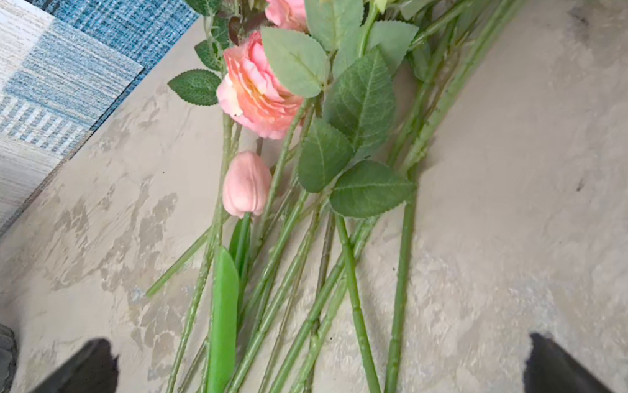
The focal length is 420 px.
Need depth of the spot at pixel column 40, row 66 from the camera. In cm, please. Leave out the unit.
49.4

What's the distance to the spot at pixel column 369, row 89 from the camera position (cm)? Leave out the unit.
23.2

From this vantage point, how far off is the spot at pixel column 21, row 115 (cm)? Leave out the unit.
54.3

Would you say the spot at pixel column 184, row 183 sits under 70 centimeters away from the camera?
Yep

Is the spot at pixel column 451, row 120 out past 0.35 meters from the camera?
Nope

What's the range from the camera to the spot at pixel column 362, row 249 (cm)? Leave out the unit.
26.2

